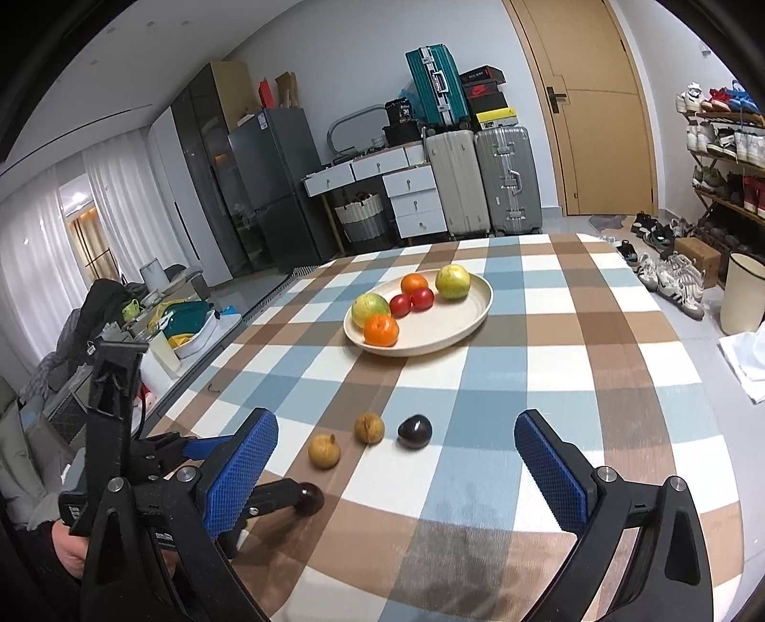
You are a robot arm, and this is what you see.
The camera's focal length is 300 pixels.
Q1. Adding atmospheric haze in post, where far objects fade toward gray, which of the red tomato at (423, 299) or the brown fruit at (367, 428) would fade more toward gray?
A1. the red tomato

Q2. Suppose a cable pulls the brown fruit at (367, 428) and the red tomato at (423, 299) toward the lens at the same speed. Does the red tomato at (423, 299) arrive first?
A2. no

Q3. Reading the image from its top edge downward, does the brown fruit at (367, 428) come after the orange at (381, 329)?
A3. yes

